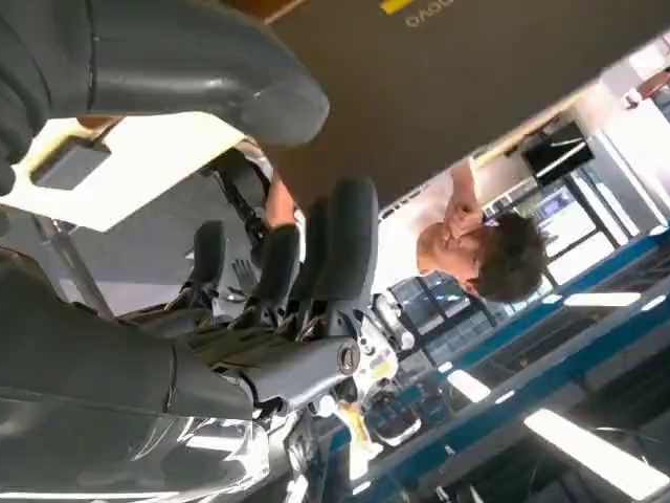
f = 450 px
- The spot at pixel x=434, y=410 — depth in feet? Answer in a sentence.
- Relative to the camera, the spot at pixel x=434, y=410 sits at a depth of 14.5 ft.
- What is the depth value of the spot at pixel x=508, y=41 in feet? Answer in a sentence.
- Seen from the camera, the spot at pixel x=508, y=41 lies at a depth of 1.1 ft.
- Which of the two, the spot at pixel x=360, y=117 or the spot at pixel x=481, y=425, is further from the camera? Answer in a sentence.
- Of the spot at pixel x=360, y=117 and the spot at pixel x=481, y=425, the one sitting further away is the spot at pixel x=481, y=425.
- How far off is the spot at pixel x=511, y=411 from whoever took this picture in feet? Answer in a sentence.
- The distance between the camera and the spot at pixel x=511, y=411 comes out to 13.6 ft.
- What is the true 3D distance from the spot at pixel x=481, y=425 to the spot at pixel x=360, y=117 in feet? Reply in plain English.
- Straight-line distance, the spot at pixel x=481, y=425 to the spot at pixel x=360, y=117: 14.3 ft.
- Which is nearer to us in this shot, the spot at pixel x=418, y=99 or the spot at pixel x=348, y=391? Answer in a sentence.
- Looking at the spot at pixel x=418, y=99 and the spot at pixel x=348, y=391, what sits nearer the lens is the spot at pixel x=418, y=99.
